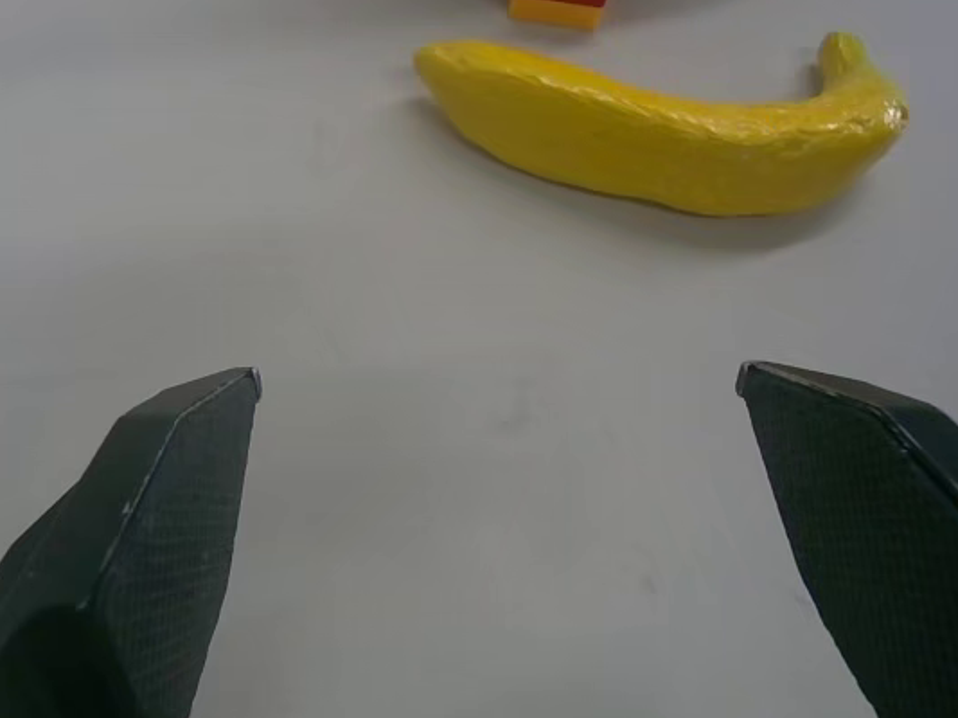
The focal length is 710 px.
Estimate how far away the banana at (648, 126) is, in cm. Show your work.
Real size ≈ 12.3 cm
Edge pixels: (460, 131), (906, 121)
Size in the image = sqrt((906 - 460)^2 + (131 - 121)^2) = 446 px
Depth = focal length * real size / size in the image = 710 * 12.3 / 446 = 19.6 cm
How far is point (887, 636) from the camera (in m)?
0.070
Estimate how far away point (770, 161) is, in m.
0.187
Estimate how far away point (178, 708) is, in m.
0.068
